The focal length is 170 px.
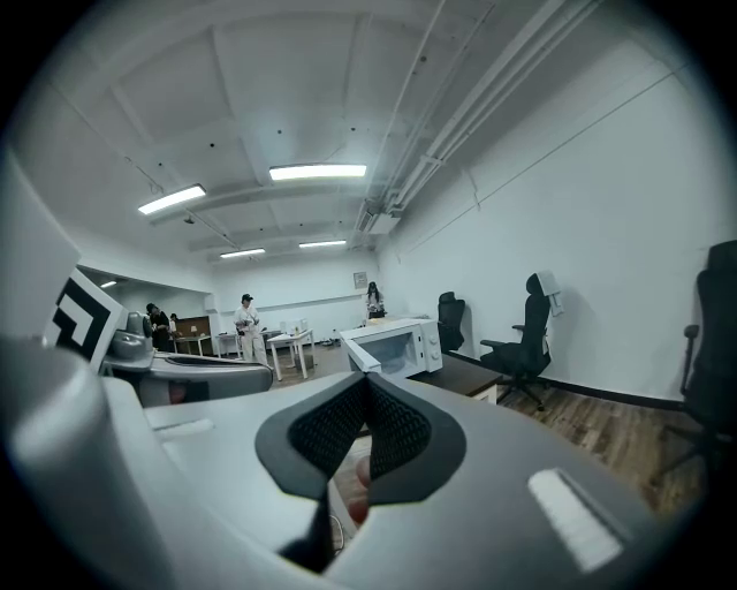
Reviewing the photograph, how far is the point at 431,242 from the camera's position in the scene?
296.2 centimetres

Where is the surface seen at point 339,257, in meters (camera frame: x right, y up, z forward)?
(-1.019, 1.035, 5.721)

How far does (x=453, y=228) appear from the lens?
238.8 cm

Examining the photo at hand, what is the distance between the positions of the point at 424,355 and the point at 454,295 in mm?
2070

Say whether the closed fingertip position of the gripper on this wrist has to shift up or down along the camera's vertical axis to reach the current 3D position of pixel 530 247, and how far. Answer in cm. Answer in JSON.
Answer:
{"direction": "up", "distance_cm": 45.8}

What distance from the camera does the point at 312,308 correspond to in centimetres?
540.3

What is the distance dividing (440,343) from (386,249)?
11.420 feet

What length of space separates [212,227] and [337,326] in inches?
172.14

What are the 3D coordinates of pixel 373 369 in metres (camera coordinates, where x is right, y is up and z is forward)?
(0.009, -0.176, 0.359)

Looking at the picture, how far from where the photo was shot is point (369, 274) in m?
5.939

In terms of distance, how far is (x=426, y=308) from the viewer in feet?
11.028

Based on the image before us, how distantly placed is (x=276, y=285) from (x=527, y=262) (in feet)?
19.286

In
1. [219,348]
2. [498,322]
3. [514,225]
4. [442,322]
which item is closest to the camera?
[514,225]

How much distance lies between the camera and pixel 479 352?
6.933 ft

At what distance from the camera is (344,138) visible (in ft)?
6.953

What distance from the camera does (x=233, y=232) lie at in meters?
3.769

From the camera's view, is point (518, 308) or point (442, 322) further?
point (442, 322)

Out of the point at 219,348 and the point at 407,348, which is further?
the point at 219,348

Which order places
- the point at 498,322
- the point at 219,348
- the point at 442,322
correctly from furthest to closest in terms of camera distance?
1. the point at 219,348
2. the point at 442,322
3. the point at 498,322

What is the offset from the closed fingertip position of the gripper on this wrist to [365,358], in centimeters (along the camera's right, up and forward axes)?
(-0.3, -11.6, 29.3)

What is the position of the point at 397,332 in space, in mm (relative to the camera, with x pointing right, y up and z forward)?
(127, -199, 768)

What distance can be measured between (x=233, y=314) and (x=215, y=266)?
1.687 metres

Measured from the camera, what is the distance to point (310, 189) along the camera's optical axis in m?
2.906

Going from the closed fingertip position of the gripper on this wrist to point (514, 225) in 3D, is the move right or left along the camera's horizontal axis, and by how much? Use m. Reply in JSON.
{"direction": "right", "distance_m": 1.518}

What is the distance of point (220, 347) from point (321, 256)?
4.589 meters

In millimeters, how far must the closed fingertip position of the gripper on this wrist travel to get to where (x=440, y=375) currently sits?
779

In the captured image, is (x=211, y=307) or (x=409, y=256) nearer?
(x=409, y=256)
